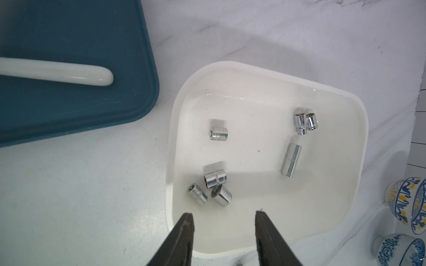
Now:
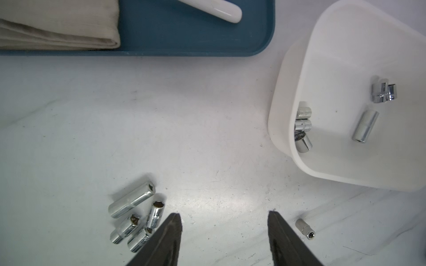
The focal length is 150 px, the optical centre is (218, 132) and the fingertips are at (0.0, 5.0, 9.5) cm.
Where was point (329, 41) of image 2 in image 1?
[231, 87]
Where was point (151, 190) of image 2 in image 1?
out of view
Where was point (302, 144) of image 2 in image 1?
[220, 198]
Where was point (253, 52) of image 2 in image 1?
[137, 117]
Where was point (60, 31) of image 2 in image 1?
out of view
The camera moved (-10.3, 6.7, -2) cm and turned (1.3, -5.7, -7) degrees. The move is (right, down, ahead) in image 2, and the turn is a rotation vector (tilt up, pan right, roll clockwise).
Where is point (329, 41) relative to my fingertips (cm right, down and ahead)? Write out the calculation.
Match in image 1: (231, 87)
Lens distortion: small
With the camera's turn undone = (231, 87) rotated by (-1.3, 5.7, 7) degrees = (251, 93)
Shift in x = 251 - 329 = -78 px
Pixels from centre = 251 - 218 = 33 px
Depth = (focal length * move right - pixels from centre * move ahead) / shift = (150 * (-10.3) - 33 * (-2)) / (-78) = (-1545 - (-66)) / (-78) = -1479 / (-78) = 19.0 cm
Right of the camera ≈ 14.1 cm
Down from the camera ≈ -10.9 cm
From the fingertips = (right, down, depth) - fingertips = (14.1, -10.9, 19.0) - (0.0, 5.0, 9.5) = (14.1, -15.9, 9.5) cm
Between the fingers? no
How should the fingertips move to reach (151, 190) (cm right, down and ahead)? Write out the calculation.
Match in image 1: out of view, so can't triangulate
Depth ≈ 17.2 cm
Right of the camera ≈ -7.7 cm
Down from the camera ≈ 6.2 cm
From the fingertips = (right, down, depth) - fingertips = (-7.7, 6.2, 17.2) - (0.0, 5.0, 9.5) = (-7.7, 1.2, 7.7) cm
Between the fingers? no
